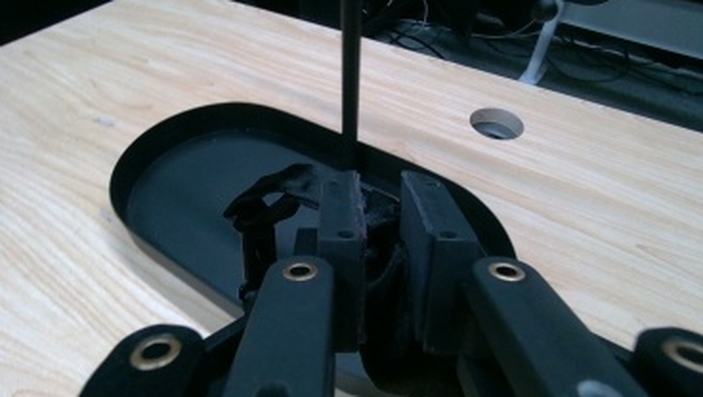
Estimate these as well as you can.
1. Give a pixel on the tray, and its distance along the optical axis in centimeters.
<130, 168>, 31.9 centimeters
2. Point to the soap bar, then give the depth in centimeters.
I can't find the soap bar in this picture.
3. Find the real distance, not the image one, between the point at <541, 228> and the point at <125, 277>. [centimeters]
29.2 centimeters
